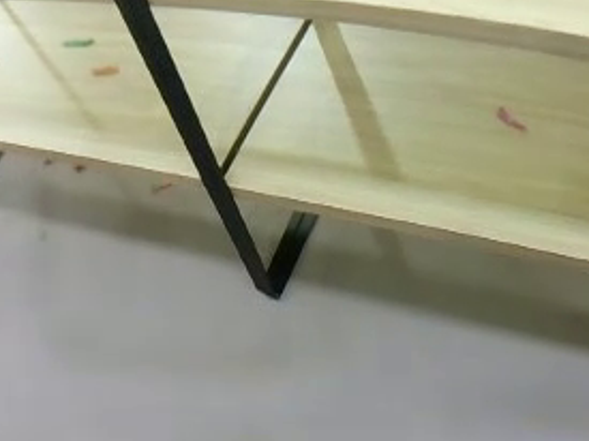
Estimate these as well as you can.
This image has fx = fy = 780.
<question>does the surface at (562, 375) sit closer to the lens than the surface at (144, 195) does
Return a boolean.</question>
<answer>True</answer>
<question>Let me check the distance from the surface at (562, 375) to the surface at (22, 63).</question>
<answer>roughly 22.4 inches</answer>
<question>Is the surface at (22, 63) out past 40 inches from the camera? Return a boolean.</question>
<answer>False</answer>
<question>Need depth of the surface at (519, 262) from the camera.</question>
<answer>Approximately 25.8 inches.</answer>
